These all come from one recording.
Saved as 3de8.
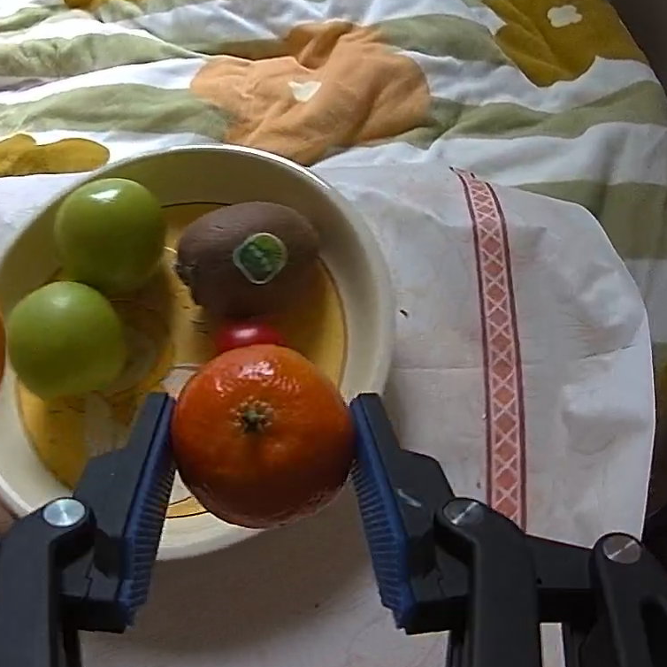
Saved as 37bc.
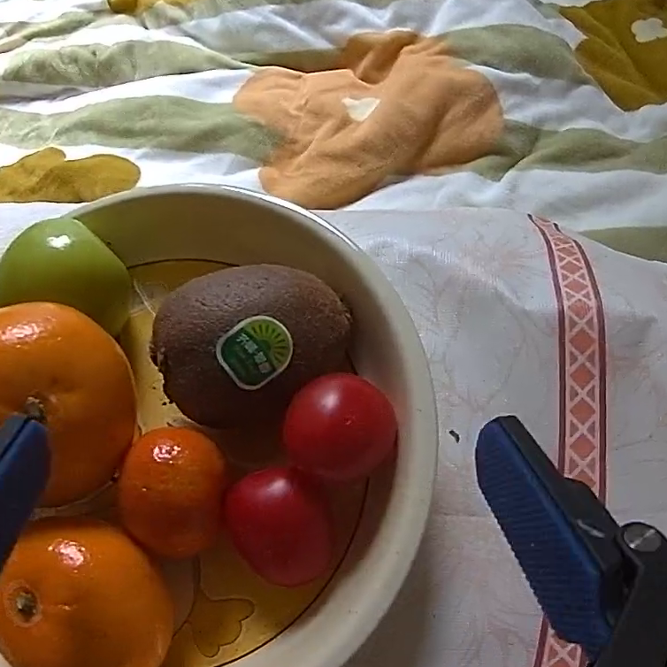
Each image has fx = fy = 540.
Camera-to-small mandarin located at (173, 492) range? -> About 13.5 cm from the camera.
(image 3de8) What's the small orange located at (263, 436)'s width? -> Something like 3.5 cm.
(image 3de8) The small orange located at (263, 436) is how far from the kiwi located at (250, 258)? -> That's roughly 12.6 cm.
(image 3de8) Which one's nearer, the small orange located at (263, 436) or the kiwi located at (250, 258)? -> The small orange is closer.
